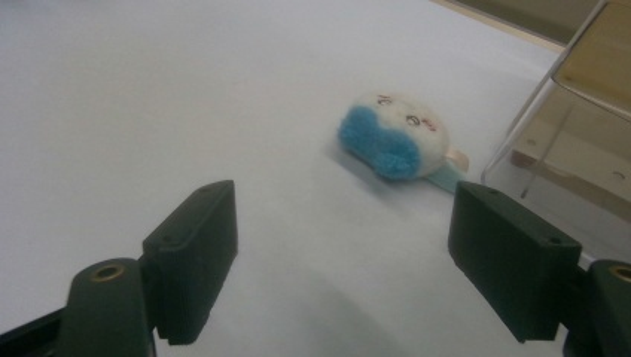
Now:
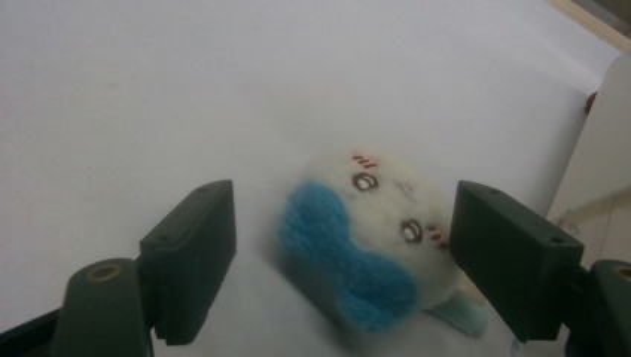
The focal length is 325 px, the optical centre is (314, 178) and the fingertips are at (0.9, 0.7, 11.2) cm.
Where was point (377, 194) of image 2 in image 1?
[391, 105]
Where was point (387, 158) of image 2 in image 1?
[397, 94]
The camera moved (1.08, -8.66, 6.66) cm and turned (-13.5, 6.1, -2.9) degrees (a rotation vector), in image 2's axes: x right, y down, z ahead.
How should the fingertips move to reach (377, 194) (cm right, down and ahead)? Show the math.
In image 1: (391, 105)
Lens distortion: small
Corrected for the turn = (391, 105) rotated by (13.5, -6.1, 2.9) degrees = (366, 24)
Parallax in y = 24 − 194 = -170 px
Pixels from centre = 24 − 178 = -154 px
Depth = (focal length × move down − pixels from centre × move ahead) / parallax = (325 × (-8.66) − (-154) × 6.66) / (-170) = (-2814.5 − (-1025.64)) / (-170) = -1788.86 / (-170) = 10.5 cm
Right of the camera = (x − centre x) × depth / focal length = (377 − 314) × 10.5 / 325 = 2.0 cm
Down from the camera = (y − centre y) × depth / focal length = (194 − 178) × 10.5 / 325 = 0.5 cm
Offset = (right, down, depth) − fingertips = (2.0, 0.5, 10.5) − (0.9, 0.7, 11.2) = (1.1, -0.2, -0.7) cm
If I closed now, would that point be between the fingertips? yes
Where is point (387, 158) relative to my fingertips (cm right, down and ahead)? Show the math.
In image 1: (397, 94)
Lens distortion: small
Corrected for the turn = (397, 94) rotated by (13.5, -6.1, 2.9) degrees = (373, 12)
Parallax in y = 12 − 158 = -146 px
Pixels from centre = 12 − 178 = -166 px
Depth = (focal length × move down − pixels from centre × move ahead) / parallax = (325 × (-8.66) − (-166) × 6.66) / (-146) = (-2814.5 − (-1105.56)) / (-146) = -1708.94 / (-146) = 11.7 cm
Right of the camera = (x − centre x) × depth / focal length = (387 − 314) × 11.7 / 325 = 2.6 cm
Down from the camera = (y − centre y) × depth / focal length = (158 − 178) × 11.7 / 325 = -0.7 cm
Offset = (right, down, depth) − fingertips = (2.6, -0.7, 11.7) − (0.9, 0.7, 11.2) = (1.7, -1.4, 0.5) cm
If I closed now, would that point be between the fingertips? maybe
